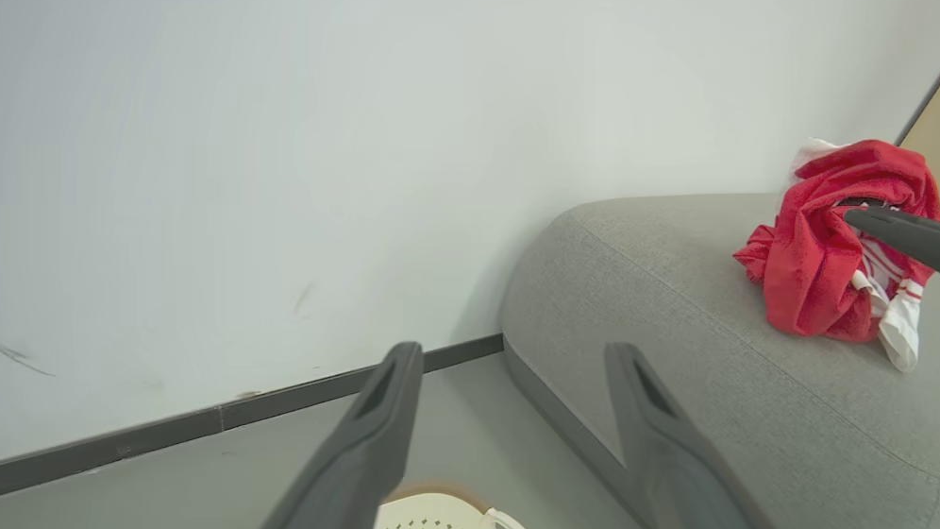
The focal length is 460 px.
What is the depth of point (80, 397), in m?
0.439
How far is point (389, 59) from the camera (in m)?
0.423
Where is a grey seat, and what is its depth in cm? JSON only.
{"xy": [852, 438], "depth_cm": 39.3}
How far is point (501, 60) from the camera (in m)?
0.490
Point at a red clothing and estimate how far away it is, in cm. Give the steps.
Position in the image: (802, 254)
Endpoints: (784, 331), (891, 145)
Size in the image = √((891 - 784)² + (331 - 145)²) = 215 px
Actual size ≈ 18.4 cm
Distance = focal length · actual size / size in the image = 460 · 18.4 / 215 = 39.4 cm
